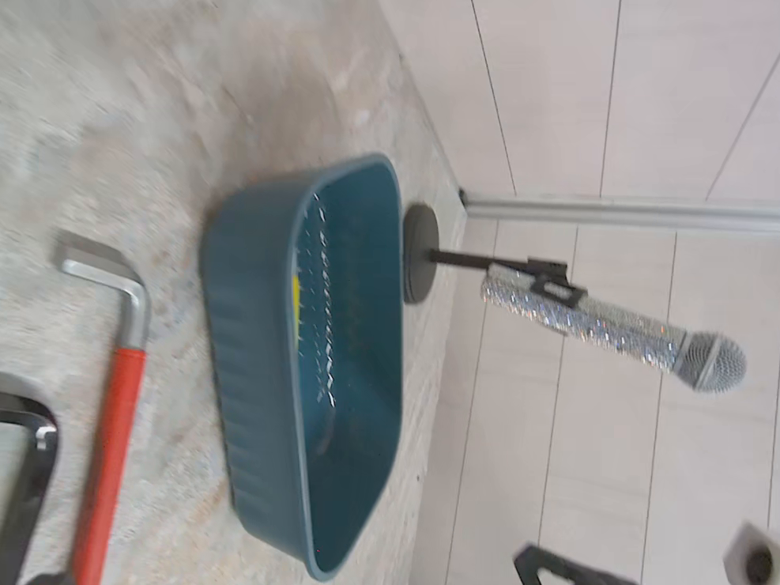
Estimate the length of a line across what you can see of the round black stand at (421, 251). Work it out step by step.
Actual span ≈ 10.7 cm
Edge pixels: (421, 203), (421, 301)
Apparent span = 301 − 203 = 98 px
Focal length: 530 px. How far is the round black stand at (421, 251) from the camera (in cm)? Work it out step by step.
Depth = focal length × actual span ÷ apparent span = 530 × 10.7 ÷ 98 = 57.9 cm
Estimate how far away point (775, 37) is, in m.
0.449
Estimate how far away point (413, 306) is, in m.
0.644
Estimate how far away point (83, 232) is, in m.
0.220
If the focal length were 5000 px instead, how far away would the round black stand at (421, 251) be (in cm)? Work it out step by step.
Depth = focal length × actual span ÷ apparent span = 5000 × 10.7 ÷ 98 = 545.9 cm
